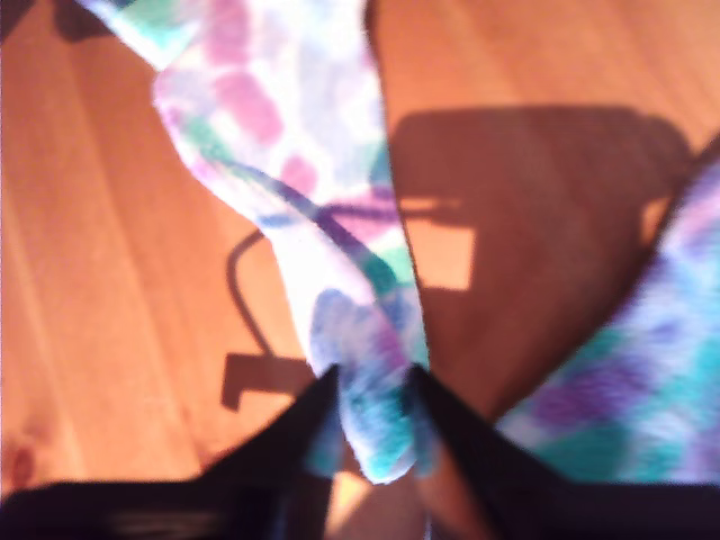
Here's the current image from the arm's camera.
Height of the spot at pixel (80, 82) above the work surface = 0.0 inches
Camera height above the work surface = 6.6 inches
